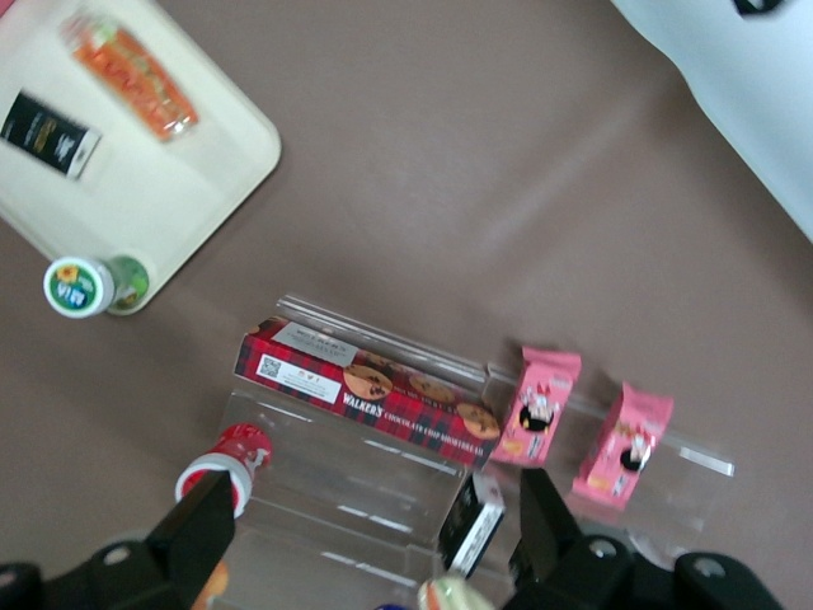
In gripper-forward terms, how far away is the tray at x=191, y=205 from the tips, in mm? Answer: About 371 millimetres.
Which direction, left or right, aligns the end effector with the tray? Answer: Left.
